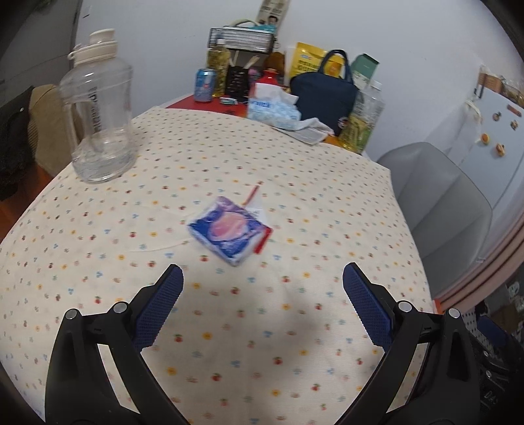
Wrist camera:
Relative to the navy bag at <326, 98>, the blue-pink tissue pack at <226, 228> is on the left in the image.
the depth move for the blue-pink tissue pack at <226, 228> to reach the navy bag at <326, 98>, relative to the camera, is farther
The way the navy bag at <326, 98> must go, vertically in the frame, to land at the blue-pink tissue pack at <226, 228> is down.
